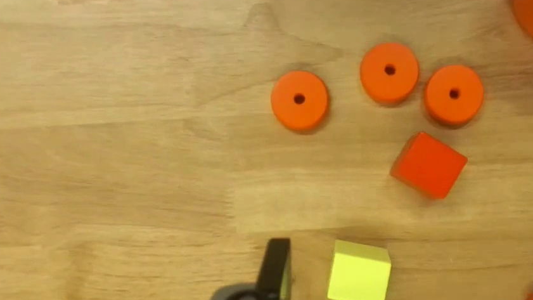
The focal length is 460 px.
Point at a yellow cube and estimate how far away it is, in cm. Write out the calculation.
Pixel: (359, 278)
Edges: (331, 269), (389, 280)
Apparent size = √((389 - 331)² + (280 - 269)²) = 59 px
True size ≈ 3.5 cm
Distance = focal length · true size / apparent size = 460 · 3.5 / 59 = 27.3 cm
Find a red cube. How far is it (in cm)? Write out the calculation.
Pixel: (431, 165)
Edges: (402, 150), (455, 182)
Apparent size = √((455 - 402)² + (182 - 150)²) = 62 px
True size ≈ 3.5 cm
Distance = focal length · true size / apparent size = 460 · 3.5 / 62 = 26.0 cm
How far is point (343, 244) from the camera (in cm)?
29.2
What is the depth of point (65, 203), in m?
0.300
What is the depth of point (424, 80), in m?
0.300
